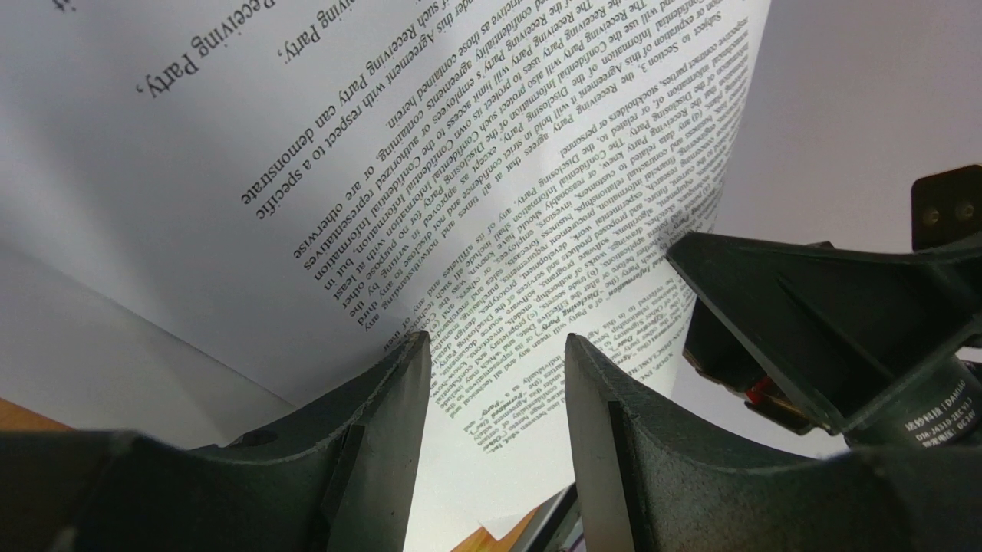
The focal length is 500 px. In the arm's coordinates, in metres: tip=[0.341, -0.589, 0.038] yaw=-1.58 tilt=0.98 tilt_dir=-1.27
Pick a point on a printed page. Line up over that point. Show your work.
Printed page: pixel (325, 177)
Spot straight below the gripper: (458, 325)
Offset right in the image: about -0.035 m
Offset up in the image: about 0.062 m
Image right, in the arm's axes = (cos(yaw), sin(yaw)) = (cos(-1.58), sin(-1.58)) = (-0.009, -1.000)
Image up, in the arm's axes = (-sin(yaw), cos(yaw)) = (1.000, -0.009)
Move = offset right * image right + offset up * image up = -0.035 * (-0.009, -1.000) + 0.062 * (1.000, -0.009) = (0.062, 0.034) m
Target = tip + move = (0.341, -0.589) + (0.062, 0.034) = (0.403, -0.555) m
Length of the move = sqrt(0.062^2 + 0.034^2) = 0.071 m
Lined up already (within 0.02 m)? 0.071 >= 0.02, so no
